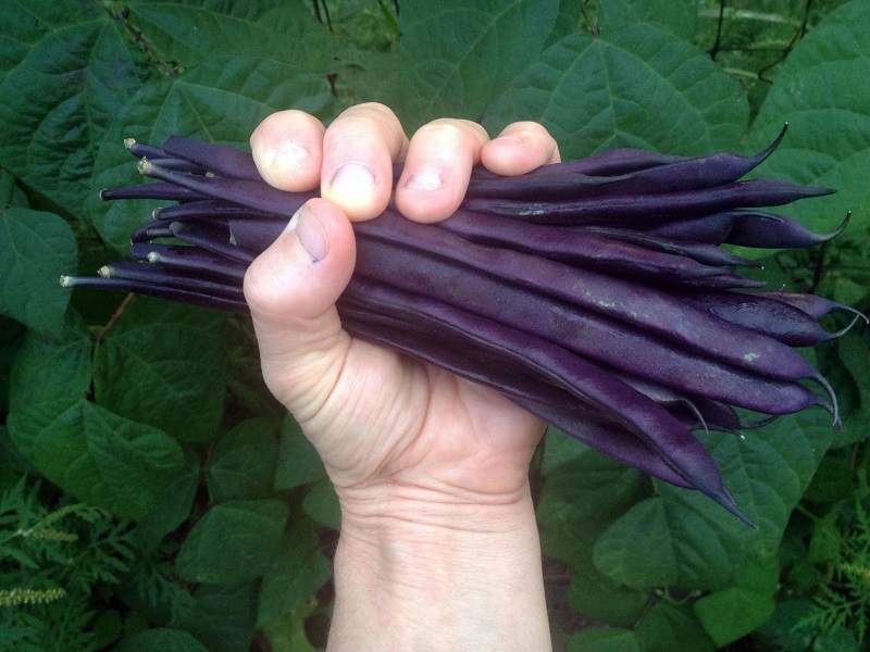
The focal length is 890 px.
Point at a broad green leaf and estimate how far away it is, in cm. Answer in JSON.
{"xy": [625, 96], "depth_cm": 30.1}
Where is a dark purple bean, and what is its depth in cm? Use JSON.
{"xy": [581, 331], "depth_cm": 25.8}
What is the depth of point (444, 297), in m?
0.268
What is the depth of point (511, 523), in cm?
34.5
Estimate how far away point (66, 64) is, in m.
0.314
